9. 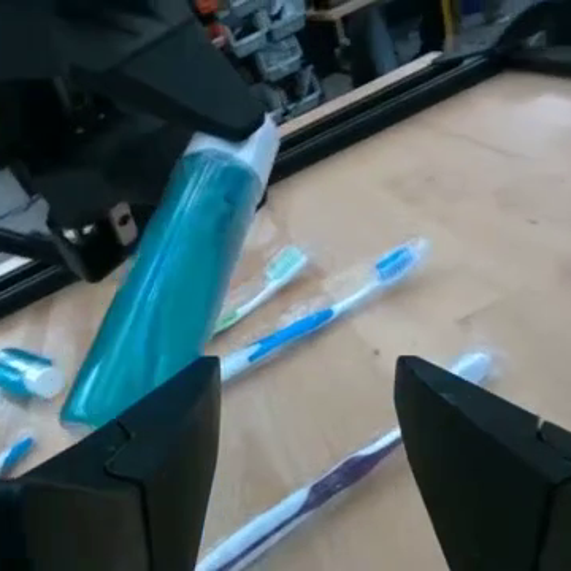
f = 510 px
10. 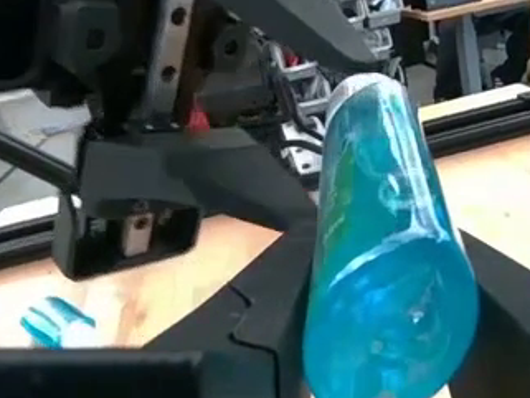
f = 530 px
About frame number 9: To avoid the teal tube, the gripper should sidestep right.
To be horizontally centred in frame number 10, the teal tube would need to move left.
